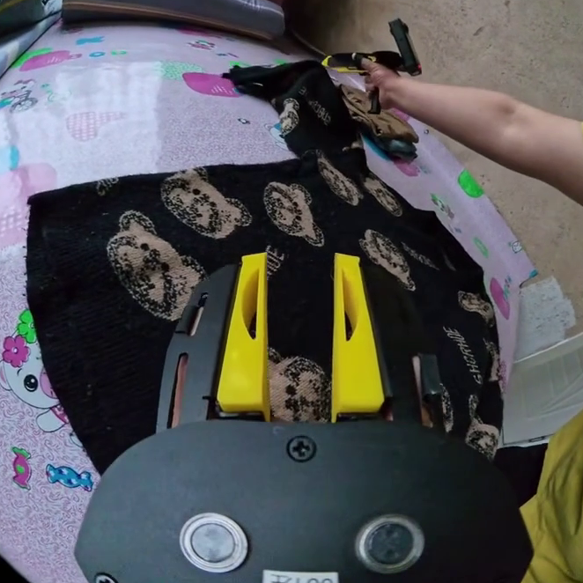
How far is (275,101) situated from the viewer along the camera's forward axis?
426 millimetres

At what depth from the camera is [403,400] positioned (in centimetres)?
6.4

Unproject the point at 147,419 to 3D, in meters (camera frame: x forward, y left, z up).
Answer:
(0.154, 0.106, -0.096)

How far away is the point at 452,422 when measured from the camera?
0.223 meters

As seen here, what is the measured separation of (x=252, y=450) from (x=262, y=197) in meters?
0.287

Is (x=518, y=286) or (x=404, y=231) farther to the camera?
(x=518, y=286)

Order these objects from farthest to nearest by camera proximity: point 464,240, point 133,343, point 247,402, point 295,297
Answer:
point 464,240 → point 295,297 → point 133,343 → point 247,402

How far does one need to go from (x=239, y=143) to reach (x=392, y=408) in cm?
38.9

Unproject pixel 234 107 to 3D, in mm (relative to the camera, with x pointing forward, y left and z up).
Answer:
(375, 115, 340)

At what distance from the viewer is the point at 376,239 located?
357 mm

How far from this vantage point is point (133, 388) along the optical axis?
158 millimetres

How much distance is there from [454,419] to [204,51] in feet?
3.105

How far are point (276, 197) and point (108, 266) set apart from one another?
8.31 inches

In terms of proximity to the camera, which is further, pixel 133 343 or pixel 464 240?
pixel 464 240

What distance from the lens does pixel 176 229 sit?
0.226 m

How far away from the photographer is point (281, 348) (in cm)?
22.2

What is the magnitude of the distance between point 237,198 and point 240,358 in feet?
0.791

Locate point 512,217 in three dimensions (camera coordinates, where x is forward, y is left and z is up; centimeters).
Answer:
(62.4, -77.8, 23.6)

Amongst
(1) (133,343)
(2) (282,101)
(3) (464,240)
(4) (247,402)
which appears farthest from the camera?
(3) (464,240)

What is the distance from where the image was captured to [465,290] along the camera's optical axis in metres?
0.394

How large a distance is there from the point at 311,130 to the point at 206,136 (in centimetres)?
20.2

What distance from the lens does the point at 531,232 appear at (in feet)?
1.920

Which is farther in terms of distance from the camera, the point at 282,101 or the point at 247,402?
the point at 282,101
